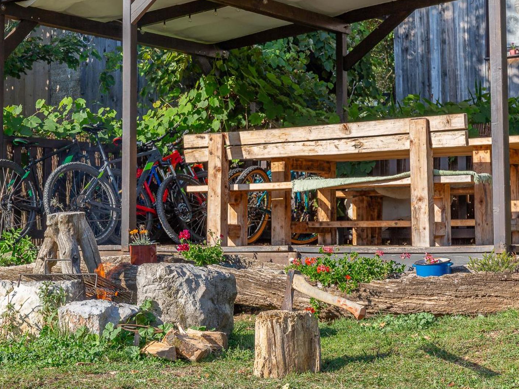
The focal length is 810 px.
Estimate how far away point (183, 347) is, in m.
5.230
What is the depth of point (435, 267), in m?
6.211
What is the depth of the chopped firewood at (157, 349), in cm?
517.6
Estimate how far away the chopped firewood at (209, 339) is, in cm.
550.4
